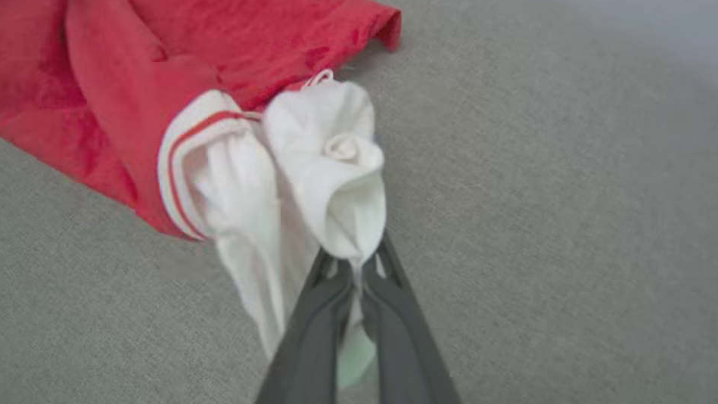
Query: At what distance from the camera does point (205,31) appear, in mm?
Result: About 268 millimeters.
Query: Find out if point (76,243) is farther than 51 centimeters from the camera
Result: No.
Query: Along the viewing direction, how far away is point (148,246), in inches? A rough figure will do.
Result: About 9 inches.
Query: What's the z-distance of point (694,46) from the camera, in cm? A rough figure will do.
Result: About 43 centimeters.
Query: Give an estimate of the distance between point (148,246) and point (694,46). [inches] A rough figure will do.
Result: About 24 inches.
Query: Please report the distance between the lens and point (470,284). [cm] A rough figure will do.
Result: About 22 centimeters.
